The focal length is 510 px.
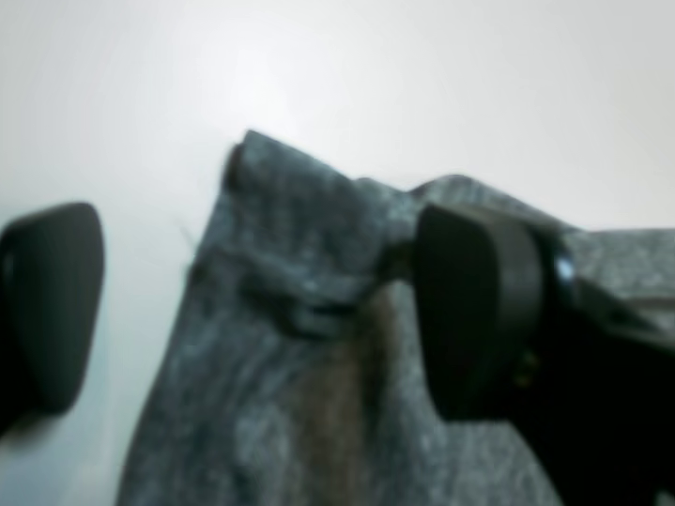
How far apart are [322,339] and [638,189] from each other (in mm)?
136

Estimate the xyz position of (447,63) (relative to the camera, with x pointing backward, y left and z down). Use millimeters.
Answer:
(-172, -34, -61)

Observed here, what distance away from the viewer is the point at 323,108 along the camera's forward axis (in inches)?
6.08

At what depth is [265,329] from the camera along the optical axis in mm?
121

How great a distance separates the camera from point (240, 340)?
0.390 feet

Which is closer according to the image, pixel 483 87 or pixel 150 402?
pixel 150 402

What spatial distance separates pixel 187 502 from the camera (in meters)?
0.109

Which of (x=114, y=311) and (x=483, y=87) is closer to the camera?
(x=114, y=311)

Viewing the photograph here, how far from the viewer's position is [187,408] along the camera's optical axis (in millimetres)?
113

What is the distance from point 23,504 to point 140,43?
0.125m

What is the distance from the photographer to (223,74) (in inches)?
5.69

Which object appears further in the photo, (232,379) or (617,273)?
(617,273)

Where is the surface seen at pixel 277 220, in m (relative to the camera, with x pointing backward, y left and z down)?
(-0.126, 0.015, -0.008)

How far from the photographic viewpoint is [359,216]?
4.90 inches

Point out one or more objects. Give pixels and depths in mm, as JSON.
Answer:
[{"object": "t-shirt", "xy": [311, 412], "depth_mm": 122}]

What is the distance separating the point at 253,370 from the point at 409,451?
0.042 metres

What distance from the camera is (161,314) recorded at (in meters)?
0.124

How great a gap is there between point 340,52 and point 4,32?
0.308ft
